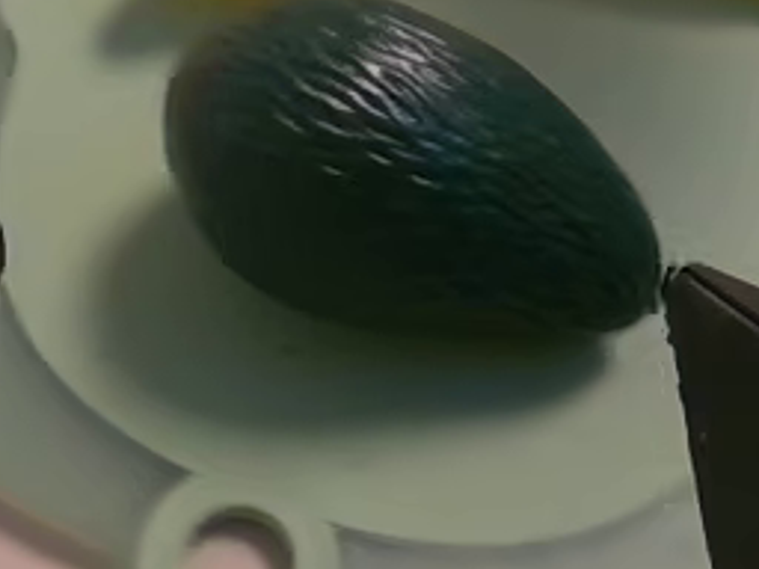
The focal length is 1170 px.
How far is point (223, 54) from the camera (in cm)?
19.9
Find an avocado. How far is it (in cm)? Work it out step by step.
Pixel: (372, 161)
Edge pixels: (167, 138), (638, 197)
Size in pixels = sqrt((638 - 167)^2 + (197 - 138)^2) = 475 px
Actual size ≈ 8.2 cm
Distance from the camera = focal length * actual size / size in pixels = 1170 * 8.2 / 475 = 20.2 cm
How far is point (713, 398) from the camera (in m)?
0.113
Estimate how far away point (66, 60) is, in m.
0.263
